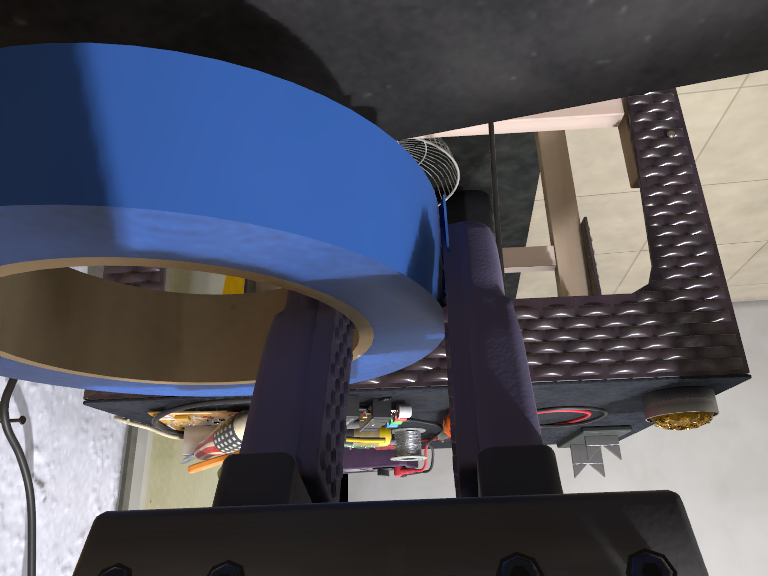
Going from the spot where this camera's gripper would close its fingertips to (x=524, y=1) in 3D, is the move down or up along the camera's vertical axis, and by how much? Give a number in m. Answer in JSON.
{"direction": "up", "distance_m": 0.057}

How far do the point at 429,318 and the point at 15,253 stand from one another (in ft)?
0.226

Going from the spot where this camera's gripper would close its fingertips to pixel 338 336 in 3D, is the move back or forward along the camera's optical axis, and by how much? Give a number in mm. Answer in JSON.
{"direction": "back", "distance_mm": 24}

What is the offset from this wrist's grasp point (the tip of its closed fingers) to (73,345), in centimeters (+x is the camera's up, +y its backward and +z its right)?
(-2.1, -1.5, -7.8)

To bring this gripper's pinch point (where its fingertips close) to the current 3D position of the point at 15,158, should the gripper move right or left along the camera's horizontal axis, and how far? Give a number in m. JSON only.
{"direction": "left", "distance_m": 0.049}

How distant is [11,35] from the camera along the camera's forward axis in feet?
0.450

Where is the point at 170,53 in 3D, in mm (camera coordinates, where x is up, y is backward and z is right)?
(32, -83, -30)

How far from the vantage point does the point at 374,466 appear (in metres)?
0.797

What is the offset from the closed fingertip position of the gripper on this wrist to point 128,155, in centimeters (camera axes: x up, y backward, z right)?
(1.0, 5.4, -3.5)

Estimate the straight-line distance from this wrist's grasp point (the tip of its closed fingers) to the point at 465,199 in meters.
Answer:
1.471

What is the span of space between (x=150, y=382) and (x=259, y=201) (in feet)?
0.316

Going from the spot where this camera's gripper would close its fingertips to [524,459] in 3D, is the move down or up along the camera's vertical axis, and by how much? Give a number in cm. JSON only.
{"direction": "down", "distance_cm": 3.0}

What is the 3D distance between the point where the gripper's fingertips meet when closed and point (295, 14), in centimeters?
5.9

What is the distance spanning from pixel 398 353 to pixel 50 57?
0.088m

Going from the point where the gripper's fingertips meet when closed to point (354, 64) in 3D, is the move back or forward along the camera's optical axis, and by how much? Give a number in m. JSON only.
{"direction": "forward", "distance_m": 0.019}

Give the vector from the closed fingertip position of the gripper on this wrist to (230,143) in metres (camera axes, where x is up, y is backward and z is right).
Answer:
(0.013, 0.049, -0.024)

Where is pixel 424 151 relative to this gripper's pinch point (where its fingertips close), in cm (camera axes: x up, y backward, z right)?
(31.0, -126.0, 9.1)

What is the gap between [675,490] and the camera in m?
2.241

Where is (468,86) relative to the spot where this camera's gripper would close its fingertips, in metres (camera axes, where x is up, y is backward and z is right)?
(0.046, -0.027, 0.019)

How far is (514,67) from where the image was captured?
0.151 meters
